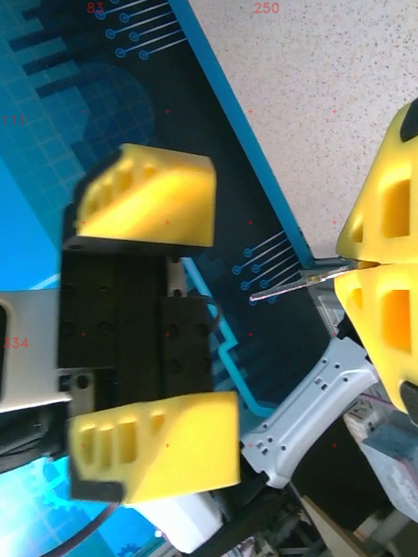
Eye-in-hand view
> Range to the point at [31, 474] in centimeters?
65.6 cm
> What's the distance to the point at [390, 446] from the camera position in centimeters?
74.5 cm
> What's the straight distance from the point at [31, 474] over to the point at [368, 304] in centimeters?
74.3 cm
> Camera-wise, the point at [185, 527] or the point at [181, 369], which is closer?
the point at [181, 369]
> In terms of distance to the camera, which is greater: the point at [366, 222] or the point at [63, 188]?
the point at [63, 188]
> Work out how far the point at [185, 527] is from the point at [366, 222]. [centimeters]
41.1 cm
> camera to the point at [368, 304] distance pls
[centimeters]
7.5 cm
